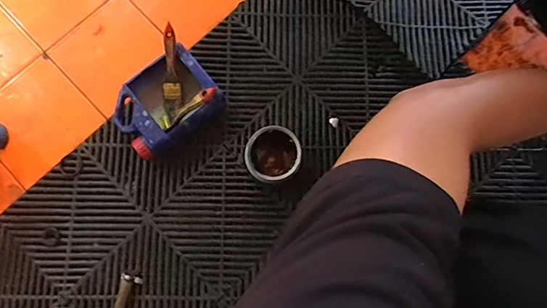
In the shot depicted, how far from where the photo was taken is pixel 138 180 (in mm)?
801

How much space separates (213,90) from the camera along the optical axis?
0.754 metres

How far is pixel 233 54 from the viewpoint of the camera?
0.859 meters

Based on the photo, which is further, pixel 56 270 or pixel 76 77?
pixel 76 77

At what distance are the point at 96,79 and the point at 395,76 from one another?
0.614 metres

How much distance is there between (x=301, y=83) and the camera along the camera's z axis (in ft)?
2.788

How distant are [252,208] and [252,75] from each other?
0.897 ft

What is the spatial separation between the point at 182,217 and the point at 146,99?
0.240m

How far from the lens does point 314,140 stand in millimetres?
826

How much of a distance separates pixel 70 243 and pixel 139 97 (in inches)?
11.96

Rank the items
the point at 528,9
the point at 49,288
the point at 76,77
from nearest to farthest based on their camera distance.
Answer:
the point at 528,9 → the point at 49,288 → the point at 76,77

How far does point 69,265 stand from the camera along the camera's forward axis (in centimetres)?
76.2

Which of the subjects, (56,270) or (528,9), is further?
(56,270)

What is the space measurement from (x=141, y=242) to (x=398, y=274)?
69.3 centimetres

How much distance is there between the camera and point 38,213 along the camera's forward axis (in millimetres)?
783

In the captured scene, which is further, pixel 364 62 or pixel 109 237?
pixel 364 62

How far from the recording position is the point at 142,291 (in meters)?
0.761

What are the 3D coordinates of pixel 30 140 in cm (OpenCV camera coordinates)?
(-48.2, -2.7, 81.2)

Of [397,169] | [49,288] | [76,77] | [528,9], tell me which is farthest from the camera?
[76,77]

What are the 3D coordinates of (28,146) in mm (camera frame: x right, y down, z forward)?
(-483, -15, 810)

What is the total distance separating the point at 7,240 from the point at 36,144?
188 millimetres

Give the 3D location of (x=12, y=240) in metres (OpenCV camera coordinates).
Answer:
(-0.492, 0.164, 0.774)

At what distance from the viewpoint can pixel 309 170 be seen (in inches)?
31.95
